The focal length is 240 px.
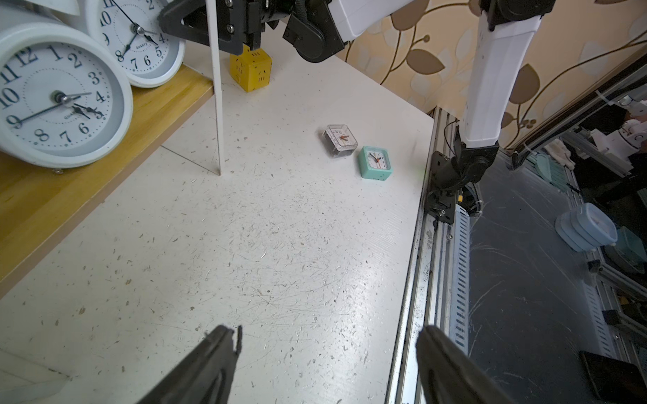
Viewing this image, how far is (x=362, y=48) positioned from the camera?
0.713 metres

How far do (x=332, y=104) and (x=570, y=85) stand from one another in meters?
0.605

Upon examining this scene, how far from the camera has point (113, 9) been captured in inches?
7.06

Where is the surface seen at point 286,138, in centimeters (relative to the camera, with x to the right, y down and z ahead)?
(-7.3, -11.7, 46.8)

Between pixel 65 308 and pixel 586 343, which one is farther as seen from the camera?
pixel 586 343

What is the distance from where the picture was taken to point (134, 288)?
0.283 m

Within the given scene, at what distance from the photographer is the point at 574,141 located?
3.149 feet

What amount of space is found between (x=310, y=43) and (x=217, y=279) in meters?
0.328

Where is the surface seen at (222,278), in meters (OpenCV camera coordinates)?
(-0.136, 0.098, 0.318)

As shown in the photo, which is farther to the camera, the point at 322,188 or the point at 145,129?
the point at 322,188

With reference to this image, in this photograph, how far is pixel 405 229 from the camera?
0.459m

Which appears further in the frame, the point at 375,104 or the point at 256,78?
the point at 375,104

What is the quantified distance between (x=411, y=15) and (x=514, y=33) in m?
0.418

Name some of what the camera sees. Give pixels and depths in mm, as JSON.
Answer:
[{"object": "yellow cube", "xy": [251, 69], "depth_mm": 460}]

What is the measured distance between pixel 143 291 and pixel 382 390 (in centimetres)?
33.0

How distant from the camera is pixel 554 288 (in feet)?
1.679

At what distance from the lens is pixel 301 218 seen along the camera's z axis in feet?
1.302

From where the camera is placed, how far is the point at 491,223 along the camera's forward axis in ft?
1.793
